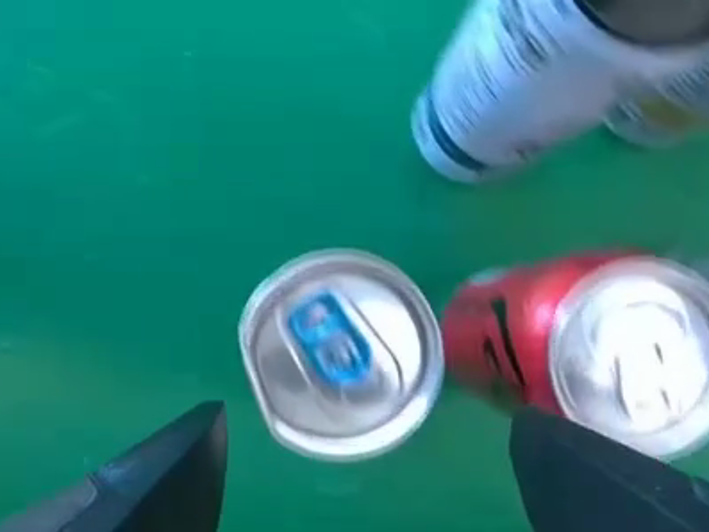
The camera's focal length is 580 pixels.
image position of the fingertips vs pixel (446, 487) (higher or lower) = higher
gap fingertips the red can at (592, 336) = 8.5 cm
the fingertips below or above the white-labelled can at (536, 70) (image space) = below
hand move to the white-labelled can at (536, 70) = right: 4.7 cm, then up: 6.7 cm, then forward: 6.9 cm
